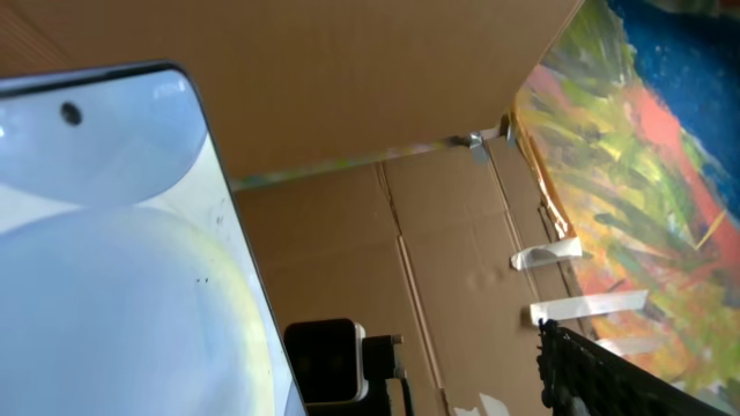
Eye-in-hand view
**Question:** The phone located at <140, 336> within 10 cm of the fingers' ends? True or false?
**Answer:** true

